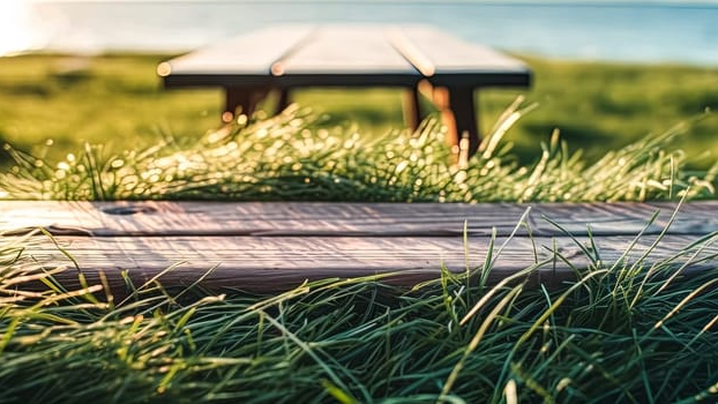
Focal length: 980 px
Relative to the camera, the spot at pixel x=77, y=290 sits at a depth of 111.1 cm.
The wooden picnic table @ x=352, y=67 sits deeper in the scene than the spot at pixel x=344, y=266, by 78.2 cm.
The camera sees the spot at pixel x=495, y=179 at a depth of 150.3 cm.
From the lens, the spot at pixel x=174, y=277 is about 110.1 cm away.
